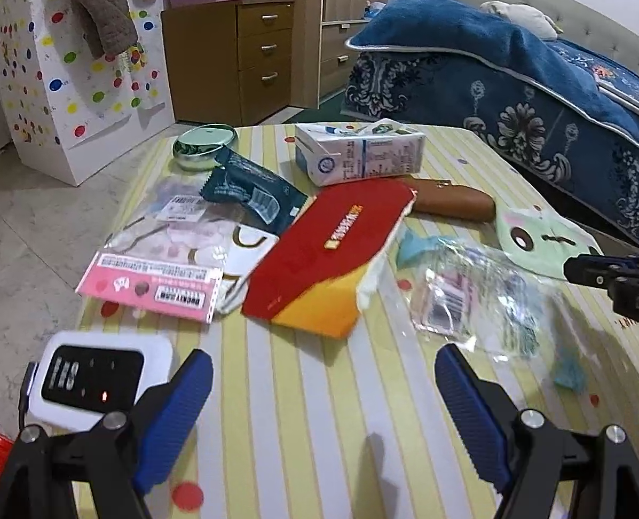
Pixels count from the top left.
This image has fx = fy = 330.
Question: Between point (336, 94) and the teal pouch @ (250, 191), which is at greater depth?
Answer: My answer is point (336, 94).

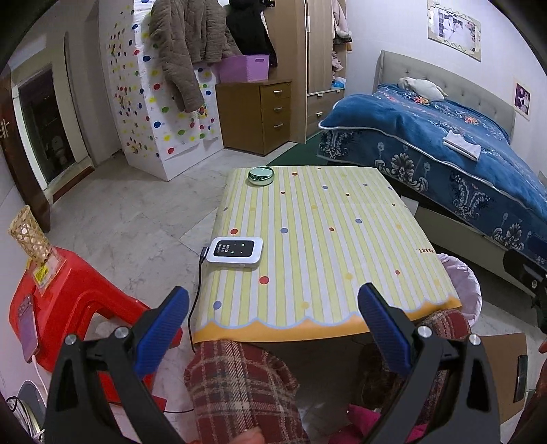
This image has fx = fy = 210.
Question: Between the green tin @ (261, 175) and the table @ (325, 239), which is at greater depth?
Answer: My answer is the green tin.

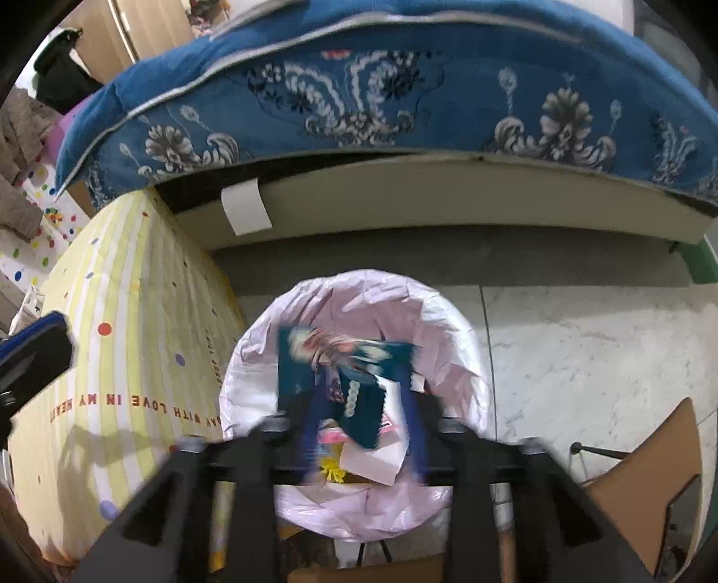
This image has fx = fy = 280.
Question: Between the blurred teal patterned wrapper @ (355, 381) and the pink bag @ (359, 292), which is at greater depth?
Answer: My answer is the pink bag.

